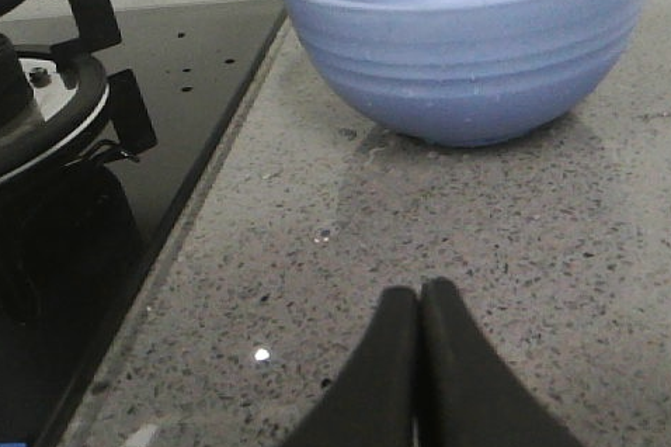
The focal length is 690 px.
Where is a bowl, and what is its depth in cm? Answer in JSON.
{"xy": [468, 20], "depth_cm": 21.4}
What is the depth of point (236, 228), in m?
0.251
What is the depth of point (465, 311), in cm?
10.2
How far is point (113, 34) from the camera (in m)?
0.380
